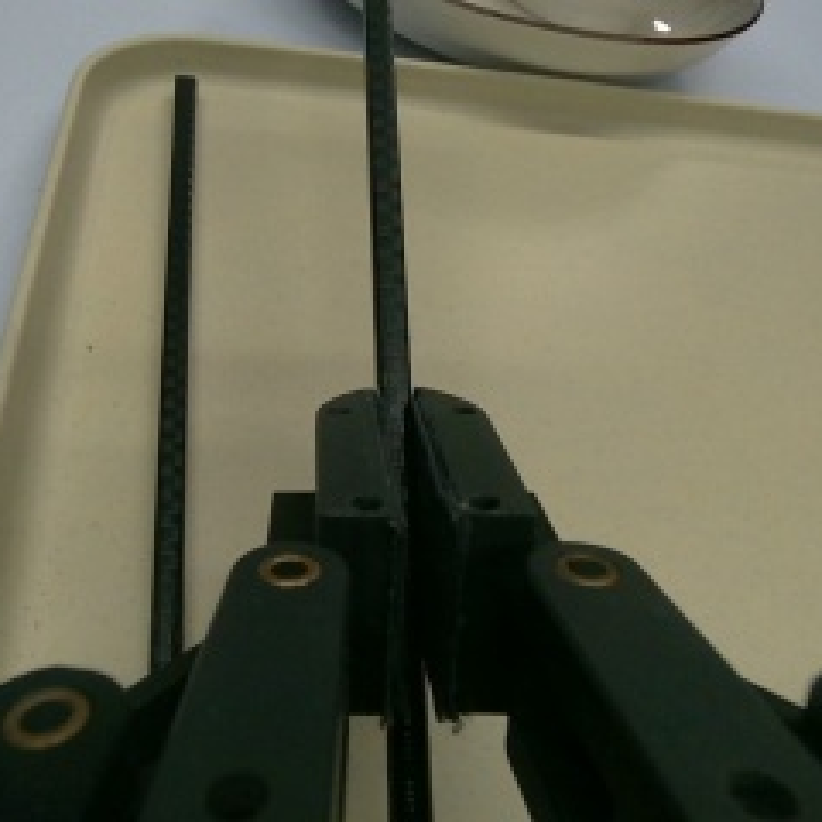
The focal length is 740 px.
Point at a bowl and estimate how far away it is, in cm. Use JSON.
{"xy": [604, 39], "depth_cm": 21.9}
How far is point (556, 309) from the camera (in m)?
0.182
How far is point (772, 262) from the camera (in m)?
0.212
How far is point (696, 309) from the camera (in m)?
0.192
